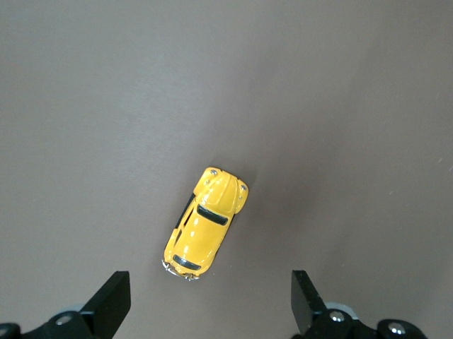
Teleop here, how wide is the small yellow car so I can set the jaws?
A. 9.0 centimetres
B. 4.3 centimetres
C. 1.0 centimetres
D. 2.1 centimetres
B
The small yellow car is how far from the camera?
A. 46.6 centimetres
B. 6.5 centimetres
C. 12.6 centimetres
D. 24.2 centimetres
D
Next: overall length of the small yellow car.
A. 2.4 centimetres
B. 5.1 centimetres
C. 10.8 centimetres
C
